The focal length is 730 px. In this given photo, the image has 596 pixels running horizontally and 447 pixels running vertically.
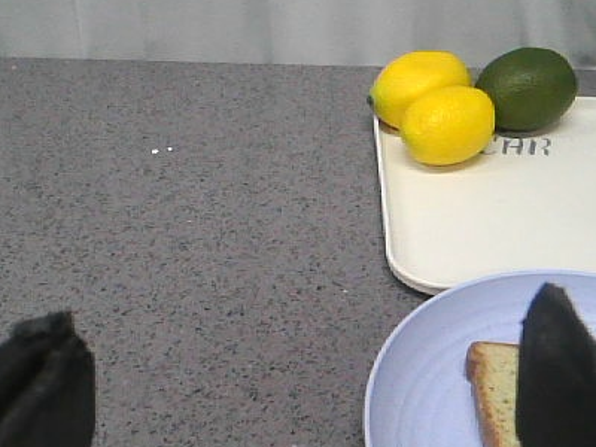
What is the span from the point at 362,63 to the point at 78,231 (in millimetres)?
365

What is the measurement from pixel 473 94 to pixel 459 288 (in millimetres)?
205

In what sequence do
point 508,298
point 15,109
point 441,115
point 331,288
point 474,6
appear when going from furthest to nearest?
point 474,6 > point 15,109 > point 441,115 > point 331,288 > point 508,298

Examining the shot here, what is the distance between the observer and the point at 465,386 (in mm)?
375

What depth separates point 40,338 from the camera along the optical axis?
0.300 ft

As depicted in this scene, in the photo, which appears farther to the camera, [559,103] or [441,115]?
[559,103]

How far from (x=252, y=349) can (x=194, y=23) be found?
414mm

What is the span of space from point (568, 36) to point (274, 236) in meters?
0.416

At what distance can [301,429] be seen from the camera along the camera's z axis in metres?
0.358

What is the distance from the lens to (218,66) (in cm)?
72.5

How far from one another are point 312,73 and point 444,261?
12.31 inches

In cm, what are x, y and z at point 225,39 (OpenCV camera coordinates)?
(-7.1, -18.2, 72.4)

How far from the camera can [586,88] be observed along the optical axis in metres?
0.697

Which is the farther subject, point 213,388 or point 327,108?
point 327,108

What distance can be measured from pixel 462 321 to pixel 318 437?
0.102 m

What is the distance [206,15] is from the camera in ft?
2.326

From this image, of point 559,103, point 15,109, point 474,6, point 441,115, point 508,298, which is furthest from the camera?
point 474,6

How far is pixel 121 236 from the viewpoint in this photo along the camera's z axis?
1.603 ft

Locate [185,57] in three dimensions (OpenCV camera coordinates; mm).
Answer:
(-112, -166, 733)

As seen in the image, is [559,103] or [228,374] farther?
[559,103]

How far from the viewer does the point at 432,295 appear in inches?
17.28

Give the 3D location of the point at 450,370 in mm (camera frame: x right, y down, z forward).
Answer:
(79, 76, 380)

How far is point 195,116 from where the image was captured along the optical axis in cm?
63.5
